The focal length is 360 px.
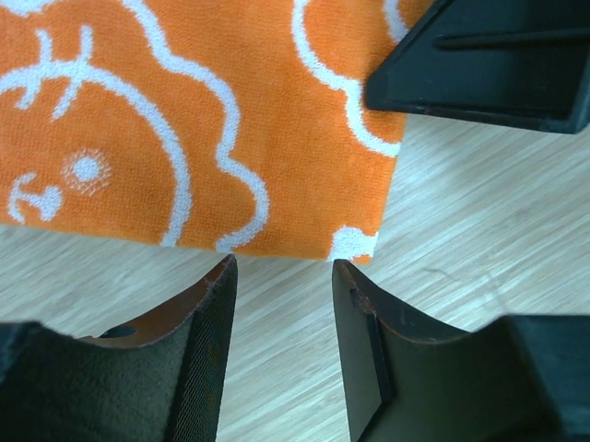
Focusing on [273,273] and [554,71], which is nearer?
[554,71]

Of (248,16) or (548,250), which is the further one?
(548,250)

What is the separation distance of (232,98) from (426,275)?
129 mm

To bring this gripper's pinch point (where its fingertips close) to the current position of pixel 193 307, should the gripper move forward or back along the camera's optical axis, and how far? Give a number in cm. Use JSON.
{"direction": "back", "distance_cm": 5.6}

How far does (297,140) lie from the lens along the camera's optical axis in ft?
0.52

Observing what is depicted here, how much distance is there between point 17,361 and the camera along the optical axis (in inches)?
1.30

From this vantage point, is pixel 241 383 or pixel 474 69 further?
pixel 241 383

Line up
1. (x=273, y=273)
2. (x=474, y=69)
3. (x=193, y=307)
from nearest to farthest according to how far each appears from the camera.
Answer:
(x=193, y=307), (x=474, y=69), (x=273, y=273)

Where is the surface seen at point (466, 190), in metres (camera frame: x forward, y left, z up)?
(0.180, -0.085, 0.016)

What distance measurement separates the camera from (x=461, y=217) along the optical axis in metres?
0.18

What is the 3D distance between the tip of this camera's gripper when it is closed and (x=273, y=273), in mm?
31

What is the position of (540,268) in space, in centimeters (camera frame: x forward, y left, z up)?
(19.5, -13.3, -2.5)

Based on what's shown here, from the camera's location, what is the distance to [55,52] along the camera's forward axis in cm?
13.7

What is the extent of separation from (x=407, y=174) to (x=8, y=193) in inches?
6.97

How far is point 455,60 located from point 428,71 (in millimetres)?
11

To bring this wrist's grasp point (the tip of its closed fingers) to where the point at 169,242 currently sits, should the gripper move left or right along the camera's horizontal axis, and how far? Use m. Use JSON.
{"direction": "left", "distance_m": 0.055}

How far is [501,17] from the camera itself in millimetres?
106

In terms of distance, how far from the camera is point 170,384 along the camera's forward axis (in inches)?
2.57

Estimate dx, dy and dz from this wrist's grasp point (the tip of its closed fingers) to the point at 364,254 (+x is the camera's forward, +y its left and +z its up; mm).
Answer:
(30, -37, 3)

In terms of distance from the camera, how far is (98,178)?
15.2 centimetres

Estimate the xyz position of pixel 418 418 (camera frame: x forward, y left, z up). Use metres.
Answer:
(0.062, -0.021, -0.034)

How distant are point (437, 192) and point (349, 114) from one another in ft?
0.20

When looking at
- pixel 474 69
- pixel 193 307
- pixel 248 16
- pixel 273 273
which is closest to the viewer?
pixel 193 307

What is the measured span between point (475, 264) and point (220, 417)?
0.521 feet

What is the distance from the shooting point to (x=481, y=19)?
0.11m

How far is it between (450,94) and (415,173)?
5.5cm

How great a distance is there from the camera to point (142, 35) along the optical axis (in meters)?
0.14
